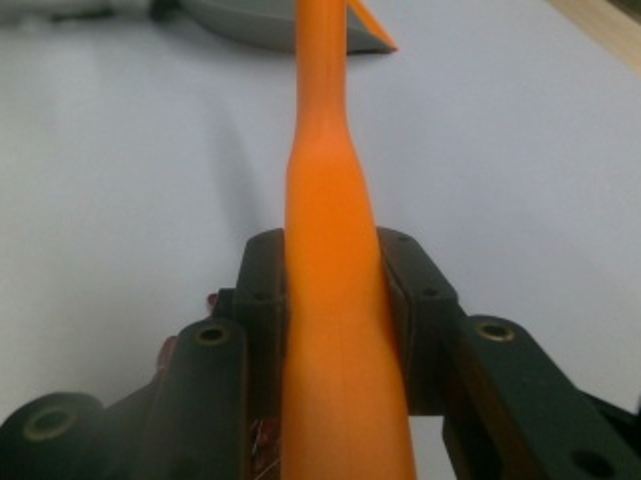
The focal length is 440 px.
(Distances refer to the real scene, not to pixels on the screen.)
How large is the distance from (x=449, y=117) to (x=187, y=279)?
182 mm

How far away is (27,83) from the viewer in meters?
0.25

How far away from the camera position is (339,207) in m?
0.09

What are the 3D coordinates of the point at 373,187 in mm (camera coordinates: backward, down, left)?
(-225, -27, -27)

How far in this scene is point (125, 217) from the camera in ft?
0.65

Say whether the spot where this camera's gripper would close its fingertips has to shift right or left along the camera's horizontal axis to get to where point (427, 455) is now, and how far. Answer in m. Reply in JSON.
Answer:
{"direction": "right", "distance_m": 0.036}

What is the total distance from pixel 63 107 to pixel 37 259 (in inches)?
4.17

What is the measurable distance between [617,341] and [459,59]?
8.09 inches

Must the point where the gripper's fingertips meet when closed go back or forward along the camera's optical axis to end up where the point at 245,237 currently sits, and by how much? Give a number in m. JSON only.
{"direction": "forward", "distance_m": 0.085}

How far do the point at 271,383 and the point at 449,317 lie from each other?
32mm

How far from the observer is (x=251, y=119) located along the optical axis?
0.25 metres

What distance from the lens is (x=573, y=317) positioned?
0.629 feet

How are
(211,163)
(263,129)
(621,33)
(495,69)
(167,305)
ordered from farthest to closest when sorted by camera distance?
(621,33) → (495,69) → (263,129) → (211,163) → (167,305)

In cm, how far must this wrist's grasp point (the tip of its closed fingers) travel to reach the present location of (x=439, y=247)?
10.8

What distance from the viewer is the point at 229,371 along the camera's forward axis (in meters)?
0.06

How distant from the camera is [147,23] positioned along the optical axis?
0.30m

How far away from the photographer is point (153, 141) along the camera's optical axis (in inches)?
8.99

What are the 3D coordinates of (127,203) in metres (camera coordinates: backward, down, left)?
(-0.202, -0.018, 0.093)

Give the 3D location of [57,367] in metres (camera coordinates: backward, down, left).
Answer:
(-0.154, 0.047, 0.098)

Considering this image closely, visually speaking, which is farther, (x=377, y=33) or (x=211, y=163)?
(x=377, y=33)

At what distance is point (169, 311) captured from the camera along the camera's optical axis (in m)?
0.17

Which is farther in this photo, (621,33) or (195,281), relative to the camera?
(621,33)

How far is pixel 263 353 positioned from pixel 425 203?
166 millimetres

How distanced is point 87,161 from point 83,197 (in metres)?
0.03

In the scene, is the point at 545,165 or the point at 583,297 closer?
the point at 583,297

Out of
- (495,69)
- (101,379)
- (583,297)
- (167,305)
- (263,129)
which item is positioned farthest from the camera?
(495,69)

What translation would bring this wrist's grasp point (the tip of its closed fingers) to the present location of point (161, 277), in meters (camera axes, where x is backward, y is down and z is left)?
(-0.068, 0.009, 0.068)
